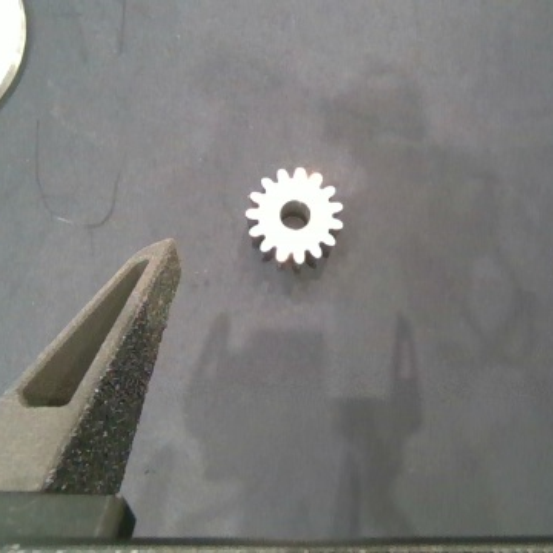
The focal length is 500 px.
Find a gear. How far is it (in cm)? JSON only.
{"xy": [295, 228], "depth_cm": 27.9}
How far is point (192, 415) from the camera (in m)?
0.271
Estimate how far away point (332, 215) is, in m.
0.262
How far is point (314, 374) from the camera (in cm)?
27.9
